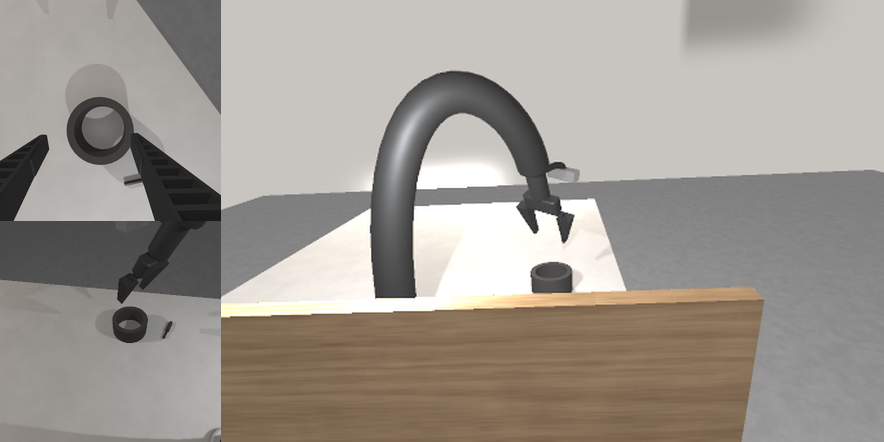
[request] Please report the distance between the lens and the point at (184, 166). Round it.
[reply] 26 centimetres
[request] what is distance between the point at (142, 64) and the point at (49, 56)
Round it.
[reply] 17 centimetres
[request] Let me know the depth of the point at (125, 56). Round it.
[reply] 27 centimetres
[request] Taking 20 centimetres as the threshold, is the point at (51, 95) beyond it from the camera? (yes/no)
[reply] Yes
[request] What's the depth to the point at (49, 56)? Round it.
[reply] 27 centimetres
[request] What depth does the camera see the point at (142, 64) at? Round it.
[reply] 26 centimetres
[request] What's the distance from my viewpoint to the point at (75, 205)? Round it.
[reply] 26 centimetres
